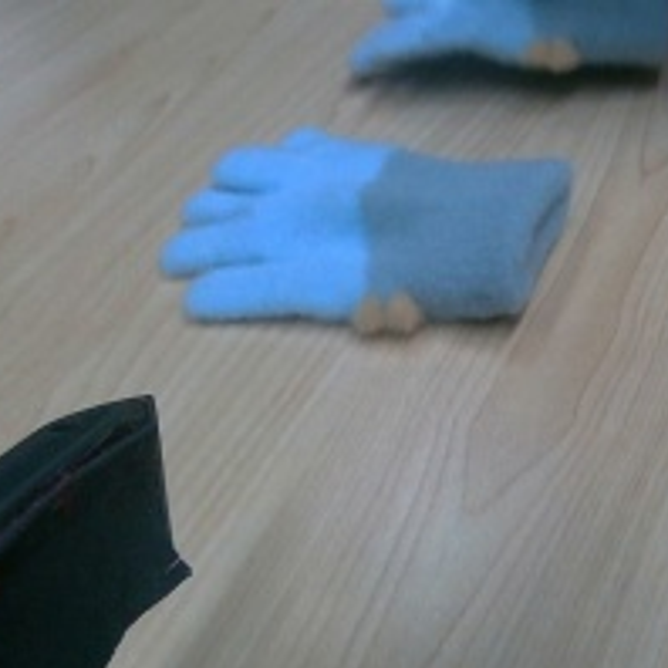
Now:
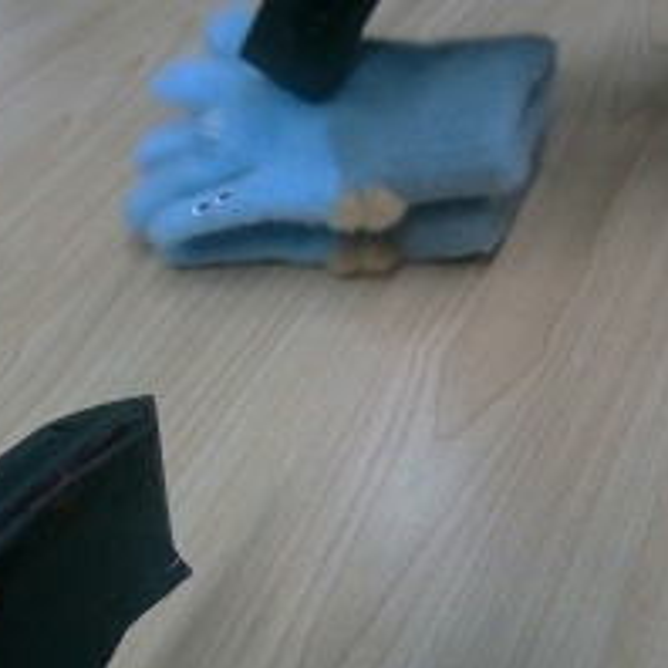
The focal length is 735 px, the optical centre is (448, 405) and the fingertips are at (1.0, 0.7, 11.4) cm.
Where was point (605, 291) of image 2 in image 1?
[635, 357]
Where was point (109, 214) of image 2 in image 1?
[133, 261]
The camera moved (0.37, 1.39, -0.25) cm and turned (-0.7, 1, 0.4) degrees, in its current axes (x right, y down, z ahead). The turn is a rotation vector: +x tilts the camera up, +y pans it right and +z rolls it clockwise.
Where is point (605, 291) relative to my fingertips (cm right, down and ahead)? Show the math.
Match in image 1: (635, 357)
Lens distortion: small
With the camera's turn undone = (635, 357) rotated by (0.7, -1, -0.4) degrees = (621, 347)
Disparity in y = 347 - 291 = 56 px
Pixels from centre = 347 - 405 = -58 px
Depth = (focal length · move down - pixels from centre · move ahead) / disparity = (735 · 1.39 - (-58) · (-0.25)) / 56 = (1021.65 - 14.5) / 56 = 1007.15 / 56 = 18.0 cm
Right of the camera = (x - centre x) · depth / focal length = (605 - 448) · 18.0 / 735 = 3.8 cm
Down from the camera = (y - centre y) · depth / focal length = (291 - 405) · 18.0 / 735 = -2.8 cm
Offset = (right, down, depth) - fingertips = (3.8, -2.8, 18.0) - (1.0, 0.7, 11.4) = (2.8, -3.5, 6.6) cm
Between the fingers? no
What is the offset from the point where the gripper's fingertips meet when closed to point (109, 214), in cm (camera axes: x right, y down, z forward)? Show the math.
Match in image 1: (133, 261)
Lens distortion: small
With the camera's turn undone = (133, 261) rotated by (0.7, -1, -0.4) degrees = (116, 253)
Disparity in y = 253 - 214 = 39 px
Pixels from centre = 253 - 405 = -152 px
Depth = (focal length · move down - pixels from centre · move ahead) / disparity = (735 · 1.39 - (-152) · (-0.25)) / 39 = (1021.65 - 38) / 39 = 983.65 / 39 = 25.2 cm
Right of the camera = (x - centre x) · depth / focal length = (109 - 448) · 25.2 / 735 = -11.6 cm
Down from the camera = (y - centre y) · depth / focal length = (214 - 405) · 25.2 / 735 = -6.5 cm
Offset = (right, down, depth) - fingertips = (-11.6, -6.5, 25.2) - (1.0, 0.7, 11.4) = (-12.6, -7.2, 13.8) cm
Between the fingers? no
